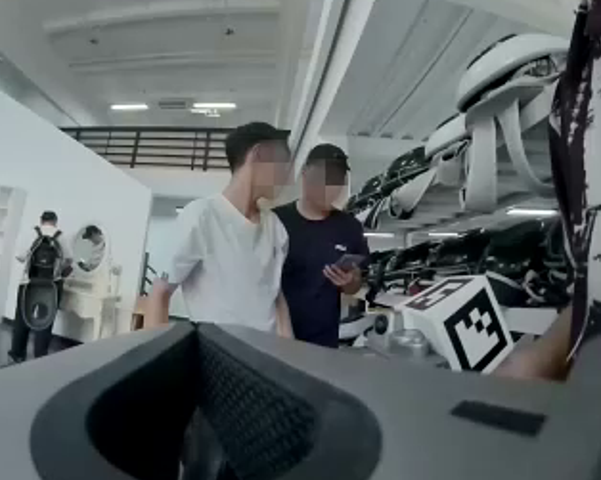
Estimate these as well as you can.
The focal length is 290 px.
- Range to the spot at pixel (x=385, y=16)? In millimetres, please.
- 1153 mm from the camera.
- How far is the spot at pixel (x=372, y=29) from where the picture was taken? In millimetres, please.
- 1239 mm.
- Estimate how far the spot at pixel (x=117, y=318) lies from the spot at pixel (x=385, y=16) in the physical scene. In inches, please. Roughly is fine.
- I get 141 in.
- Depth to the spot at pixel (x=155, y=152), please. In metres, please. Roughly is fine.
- Looks like 4.76 m.
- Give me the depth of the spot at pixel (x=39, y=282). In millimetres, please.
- About 2173 mm from the camera.
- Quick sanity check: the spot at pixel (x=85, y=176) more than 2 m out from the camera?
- Yes.
